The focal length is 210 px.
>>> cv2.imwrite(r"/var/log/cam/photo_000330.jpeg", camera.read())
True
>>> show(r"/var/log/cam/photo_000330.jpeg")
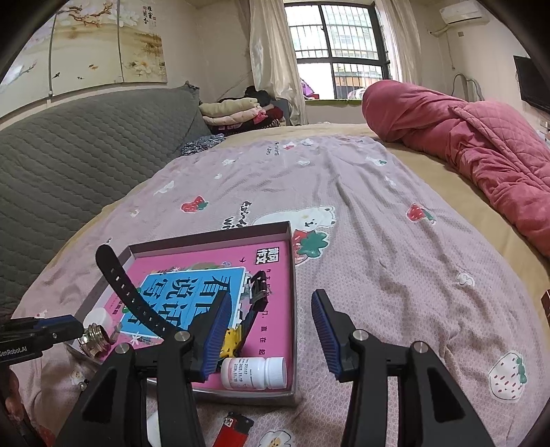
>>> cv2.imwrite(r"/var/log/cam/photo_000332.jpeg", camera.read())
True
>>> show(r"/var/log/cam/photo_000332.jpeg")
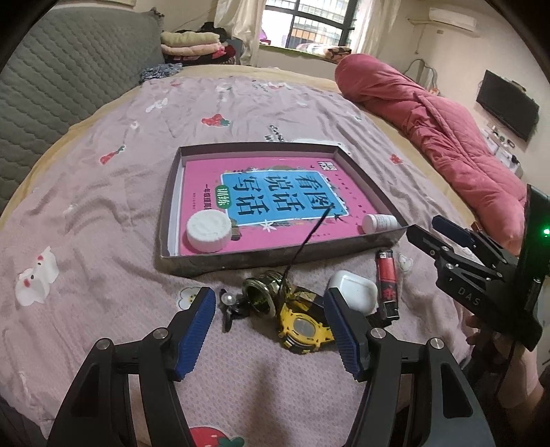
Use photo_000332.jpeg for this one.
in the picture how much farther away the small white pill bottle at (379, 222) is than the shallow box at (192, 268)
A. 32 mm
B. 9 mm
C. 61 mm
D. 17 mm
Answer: C
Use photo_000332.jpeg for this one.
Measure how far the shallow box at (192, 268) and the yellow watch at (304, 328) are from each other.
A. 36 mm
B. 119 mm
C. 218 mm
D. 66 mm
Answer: B
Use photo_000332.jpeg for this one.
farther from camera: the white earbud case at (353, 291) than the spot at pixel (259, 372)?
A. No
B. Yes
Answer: B
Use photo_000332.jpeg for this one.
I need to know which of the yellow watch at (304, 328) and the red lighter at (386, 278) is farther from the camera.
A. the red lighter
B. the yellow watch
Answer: A
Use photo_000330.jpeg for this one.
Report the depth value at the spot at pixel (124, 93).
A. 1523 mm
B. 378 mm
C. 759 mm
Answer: C
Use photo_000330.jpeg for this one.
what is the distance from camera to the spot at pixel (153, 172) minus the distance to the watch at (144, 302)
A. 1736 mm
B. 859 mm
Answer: B
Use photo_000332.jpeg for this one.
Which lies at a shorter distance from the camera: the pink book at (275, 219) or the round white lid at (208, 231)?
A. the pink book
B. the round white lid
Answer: B
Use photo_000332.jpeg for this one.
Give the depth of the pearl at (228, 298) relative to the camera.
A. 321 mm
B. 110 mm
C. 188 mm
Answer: C
